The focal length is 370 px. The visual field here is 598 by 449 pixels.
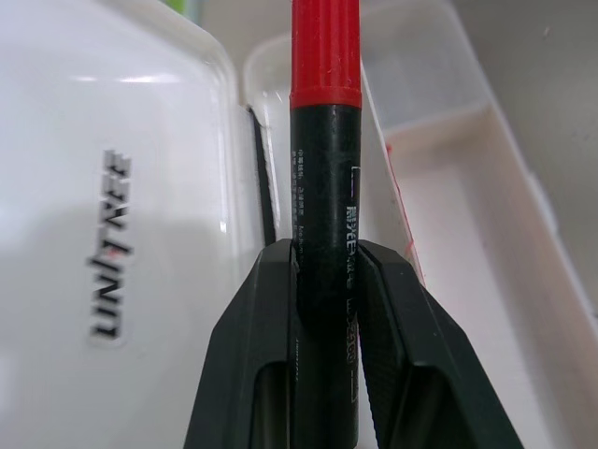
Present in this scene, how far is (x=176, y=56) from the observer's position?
140 mm

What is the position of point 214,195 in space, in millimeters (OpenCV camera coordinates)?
(-30, -11, 130)

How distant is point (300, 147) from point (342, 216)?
0.02m

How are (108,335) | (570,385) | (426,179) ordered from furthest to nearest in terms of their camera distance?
(426,179), (570,385), (108,335)

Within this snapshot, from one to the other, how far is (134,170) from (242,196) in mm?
38

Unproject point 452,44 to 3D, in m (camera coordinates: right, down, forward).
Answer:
(0.065, -0.077, 0.155)

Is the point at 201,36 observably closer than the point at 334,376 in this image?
No

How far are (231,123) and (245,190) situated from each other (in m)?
0.03

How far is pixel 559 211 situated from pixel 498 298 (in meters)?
0.04

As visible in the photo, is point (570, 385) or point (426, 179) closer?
point (570, 385)

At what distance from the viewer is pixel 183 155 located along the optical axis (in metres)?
0.13

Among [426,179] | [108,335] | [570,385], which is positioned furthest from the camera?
[426,179]

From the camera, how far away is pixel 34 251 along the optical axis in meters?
0.08

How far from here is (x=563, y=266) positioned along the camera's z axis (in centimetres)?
11.7

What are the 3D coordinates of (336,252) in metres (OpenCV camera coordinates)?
(0.009, 0.006, 0.089)

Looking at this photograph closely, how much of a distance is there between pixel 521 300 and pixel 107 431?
118 millimetres

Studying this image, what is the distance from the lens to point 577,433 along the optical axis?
0.10m

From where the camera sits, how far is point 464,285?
119mm

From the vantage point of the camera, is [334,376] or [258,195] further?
[258,195]

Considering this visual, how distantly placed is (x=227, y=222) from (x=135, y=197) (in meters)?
0.03

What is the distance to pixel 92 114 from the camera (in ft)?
0.33

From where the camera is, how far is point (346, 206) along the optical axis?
89 millimetres

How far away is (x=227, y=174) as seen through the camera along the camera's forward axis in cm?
13.5
